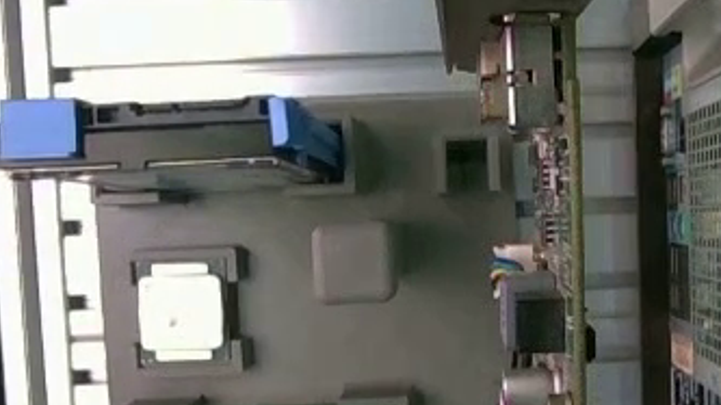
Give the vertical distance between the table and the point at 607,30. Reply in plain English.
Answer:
Relative to the table, the height of the point at 607,30 is 0.0 centimetres.
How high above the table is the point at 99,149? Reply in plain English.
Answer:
The point at 99,149 is 15.4 centimetres above the table.
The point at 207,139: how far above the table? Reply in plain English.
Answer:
Relative to the table, the height of the point at 207,139 is 15.7 centimetres.
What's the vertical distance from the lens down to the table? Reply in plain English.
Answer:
The camera is 45.4 centimetres above the table.
